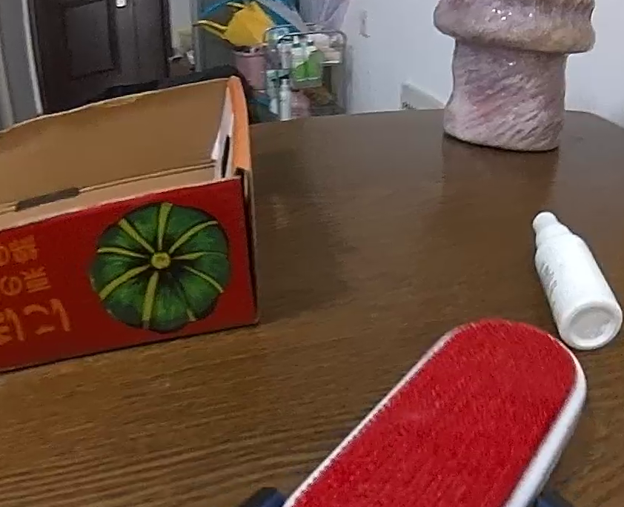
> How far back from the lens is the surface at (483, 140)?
It's about 453 millimeters away.
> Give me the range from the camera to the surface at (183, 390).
Close to 213 millimeters.
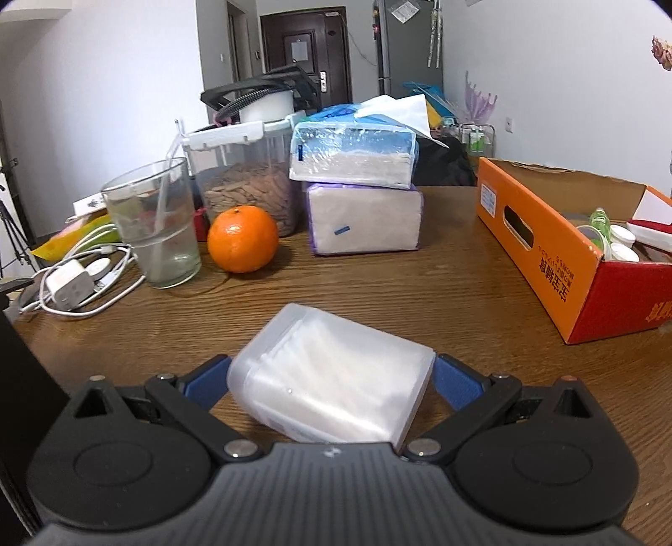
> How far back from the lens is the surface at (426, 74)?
It's about 2302 millimeters away.
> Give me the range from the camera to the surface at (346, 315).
Close to 224 millimeters.
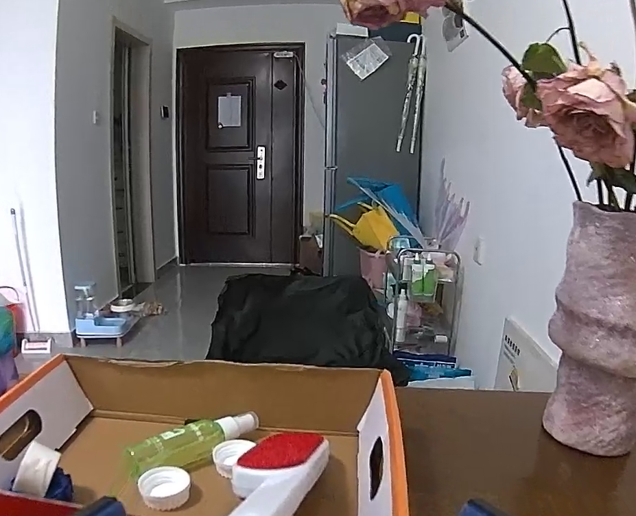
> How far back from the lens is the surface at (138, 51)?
It's about 3831 millimeters away.
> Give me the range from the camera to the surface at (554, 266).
Close to 1176 millimeters.
